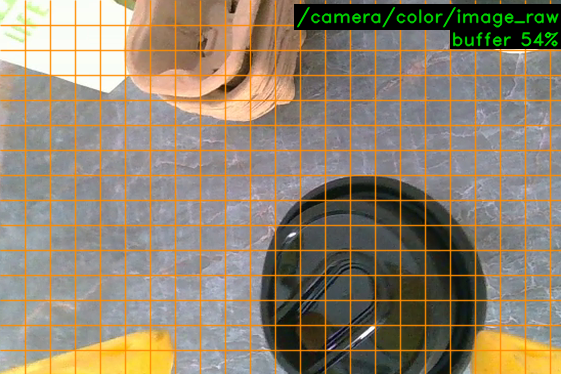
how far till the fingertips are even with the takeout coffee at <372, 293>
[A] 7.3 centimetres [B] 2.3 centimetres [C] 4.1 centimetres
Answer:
C
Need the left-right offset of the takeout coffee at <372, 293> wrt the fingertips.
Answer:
right 1.7 centimetres
